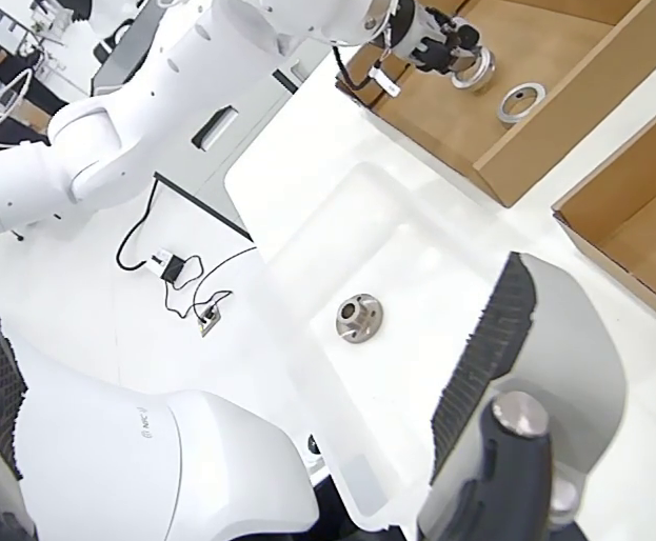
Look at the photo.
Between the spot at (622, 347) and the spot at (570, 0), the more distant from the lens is the spot at (570, 0).
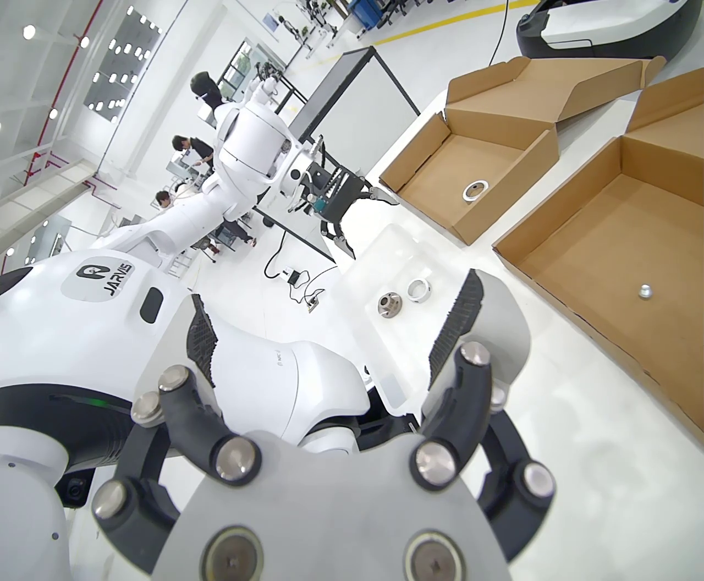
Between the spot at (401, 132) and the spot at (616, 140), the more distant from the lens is the spot at (401, 132).
